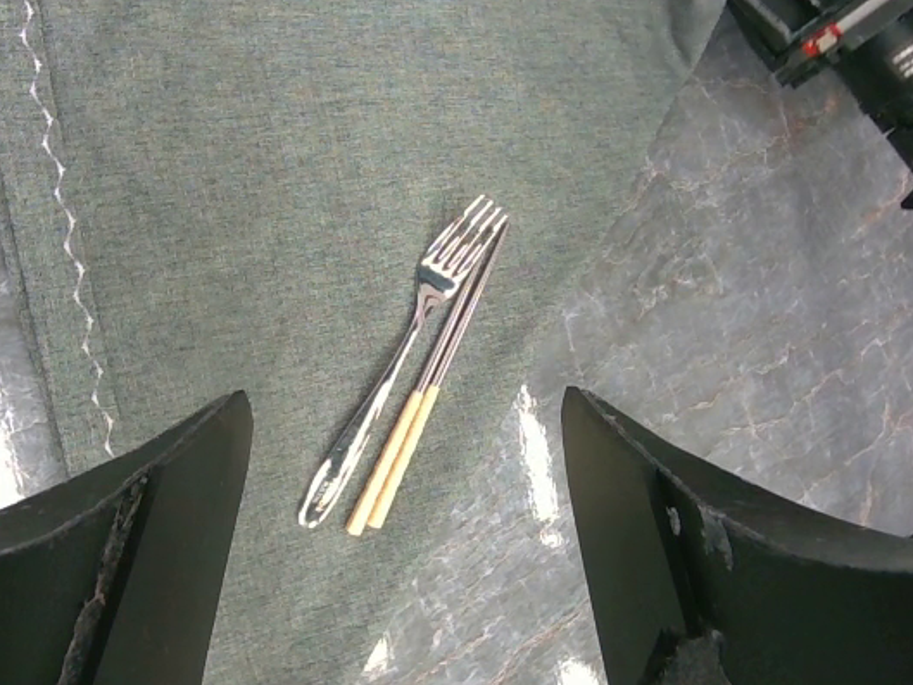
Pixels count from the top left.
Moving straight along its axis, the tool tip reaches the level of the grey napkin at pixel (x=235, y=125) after 20.0 centimeters.
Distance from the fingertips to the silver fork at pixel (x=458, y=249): 24.0 centimeters.
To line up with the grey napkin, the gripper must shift left.
